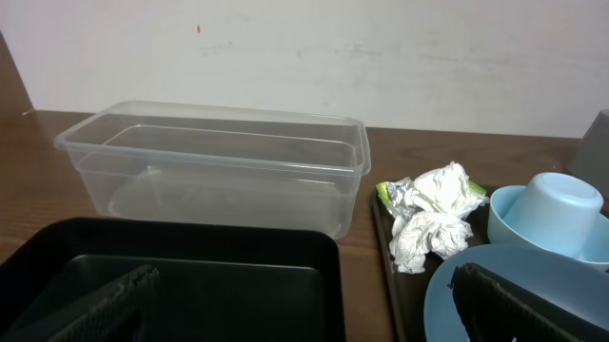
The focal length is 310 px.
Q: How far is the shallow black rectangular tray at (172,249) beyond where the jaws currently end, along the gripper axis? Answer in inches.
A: 6.5in
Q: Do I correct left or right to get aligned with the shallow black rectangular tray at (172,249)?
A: left
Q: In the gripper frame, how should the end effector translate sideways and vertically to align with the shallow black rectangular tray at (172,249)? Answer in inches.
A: left: 5.1in, down: 5.0in
